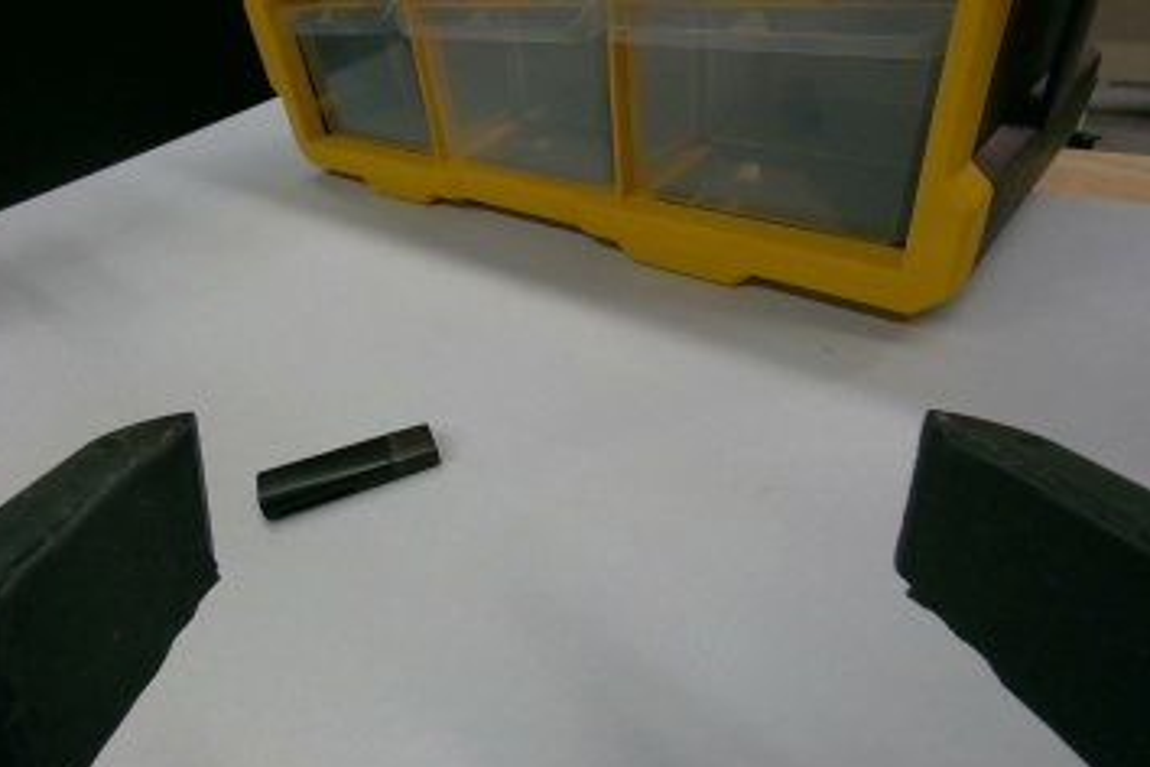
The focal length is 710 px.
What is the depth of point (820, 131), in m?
0.242
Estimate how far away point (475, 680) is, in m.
0.173
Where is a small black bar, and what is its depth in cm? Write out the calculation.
Pixel: (306, 482)
Edges: (258, 499), (434, 441)
Size in pixels = sqrt((434 - 258)^2 + (499 - 441)^2) = 185 px
True size ≈ 5.9 cm
Distance from the camera = focal length * true size / size in pixels = 710 * 5.9 / 185 = 22.6 cm
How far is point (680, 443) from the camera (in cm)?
22.3
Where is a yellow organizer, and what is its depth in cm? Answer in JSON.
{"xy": [807, 144], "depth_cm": 24.7}
